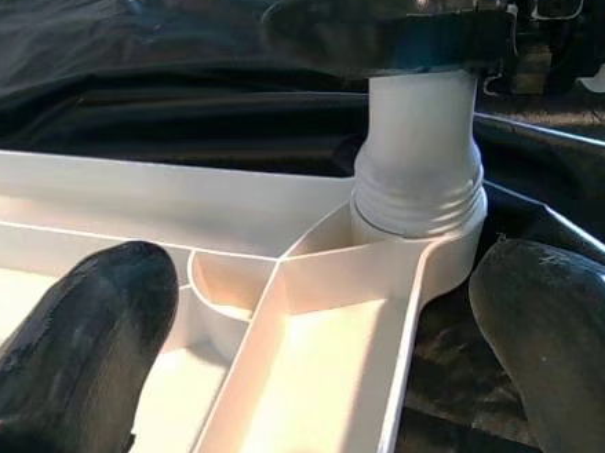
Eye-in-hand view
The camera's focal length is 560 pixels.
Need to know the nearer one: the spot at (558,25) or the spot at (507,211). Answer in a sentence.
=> Weighing the spot at (558,25) against the spot at (507,211) for camera distance, the nearer is the spot at (558,25).
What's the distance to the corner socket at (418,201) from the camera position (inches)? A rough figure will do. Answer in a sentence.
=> The corner socket at (418,201) appears at a camera distance of 8 in.
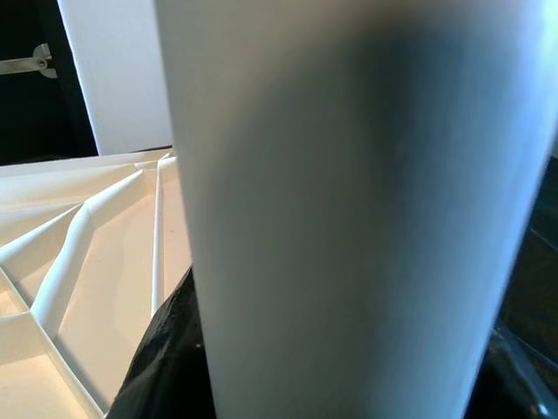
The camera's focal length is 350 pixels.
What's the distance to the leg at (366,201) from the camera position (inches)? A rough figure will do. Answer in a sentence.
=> The leg at (366,201) appears at a camera distance of 2 in.
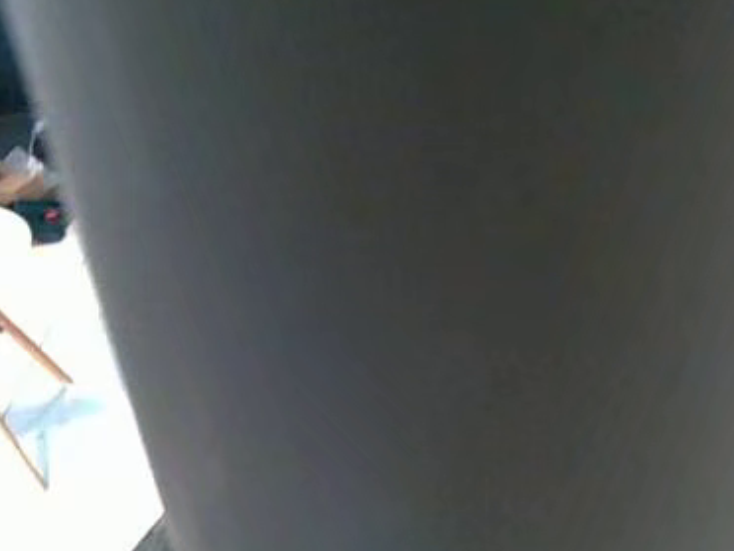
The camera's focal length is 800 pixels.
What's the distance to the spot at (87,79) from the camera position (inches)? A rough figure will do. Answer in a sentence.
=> The spot at (87,79) appears at a camera distance of 2 in.
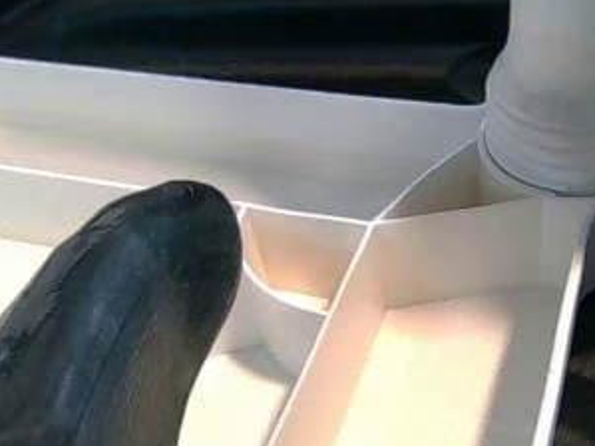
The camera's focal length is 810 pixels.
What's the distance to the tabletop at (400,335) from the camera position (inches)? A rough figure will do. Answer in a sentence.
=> The tabletop at (400,335) appears at a camera distance of 8 in.
